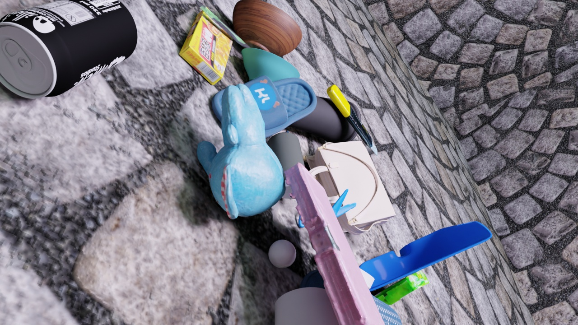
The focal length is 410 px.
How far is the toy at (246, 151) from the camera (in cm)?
56.1
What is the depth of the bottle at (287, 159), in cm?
70.8
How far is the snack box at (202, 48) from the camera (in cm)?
72.0
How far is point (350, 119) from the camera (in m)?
0.866
